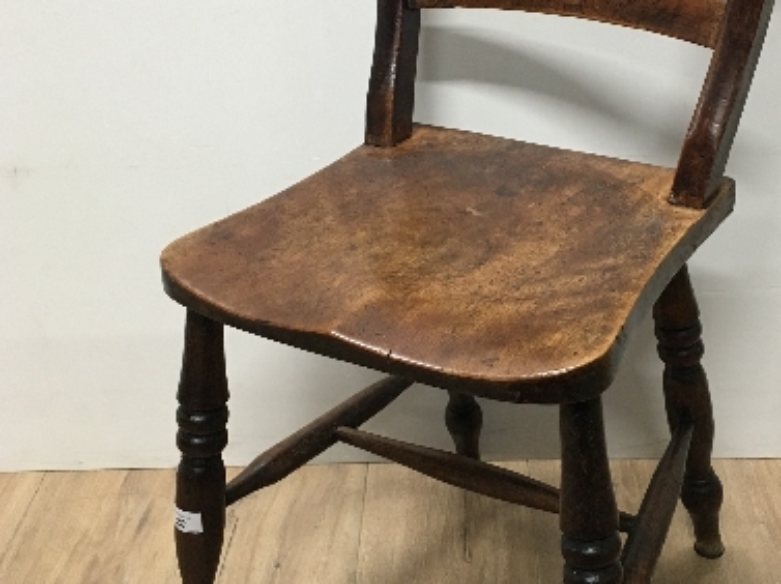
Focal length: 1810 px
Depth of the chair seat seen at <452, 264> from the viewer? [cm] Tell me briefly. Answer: The chair seat seen at <452, 264> has a depth from the camera of 134 centimeters.
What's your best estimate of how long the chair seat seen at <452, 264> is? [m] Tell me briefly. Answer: The length of the chair seat seen at <452, 264> is about 0.39 meters.
